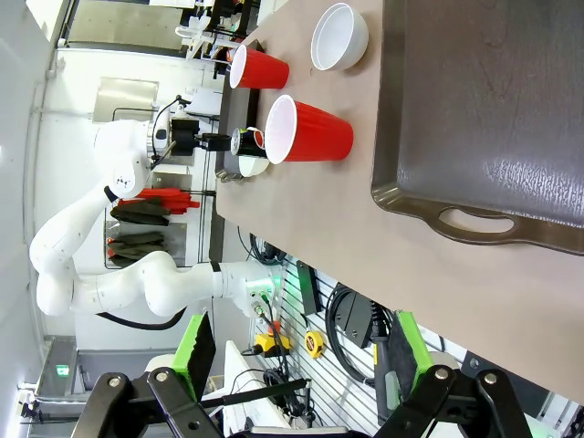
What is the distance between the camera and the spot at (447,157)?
32.2 cm
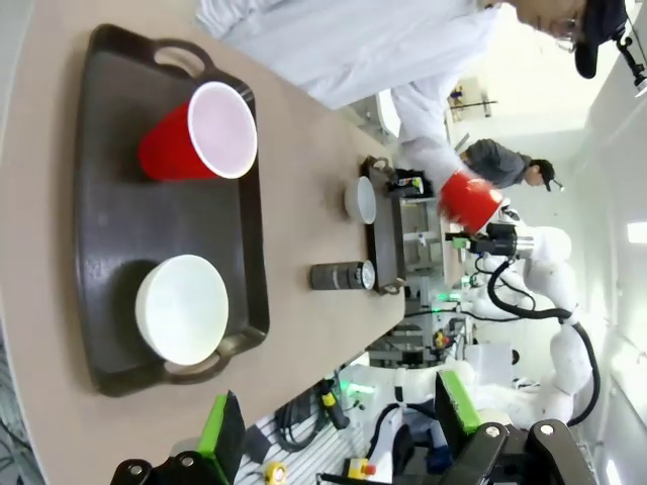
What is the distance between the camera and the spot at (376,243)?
104.7 cm
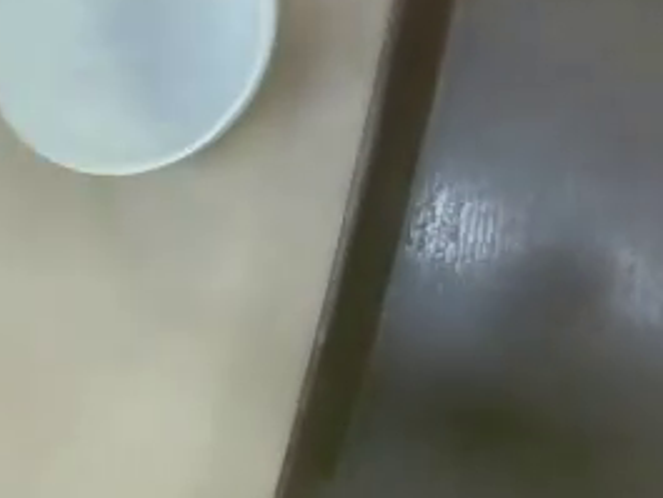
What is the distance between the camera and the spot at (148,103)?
36.2 cm
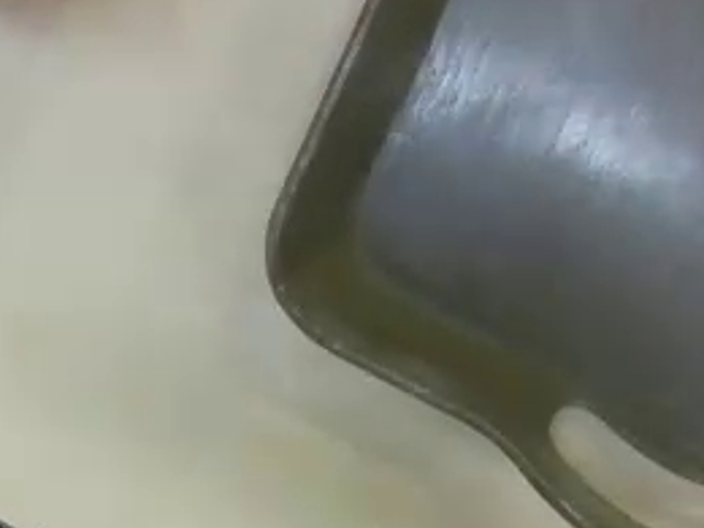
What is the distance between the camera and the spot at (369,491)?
31.4 cm
